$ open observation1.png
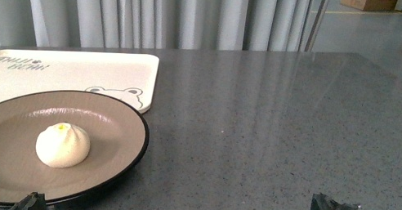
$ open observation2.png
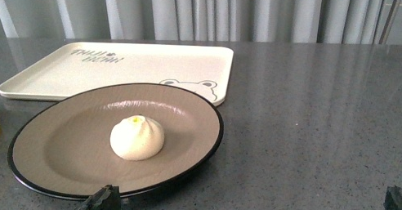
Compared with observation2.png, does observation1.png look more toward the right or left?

Right

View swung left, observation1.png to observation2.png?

Yes

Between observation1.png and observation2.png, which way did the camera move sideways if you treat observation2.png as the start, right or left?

Right

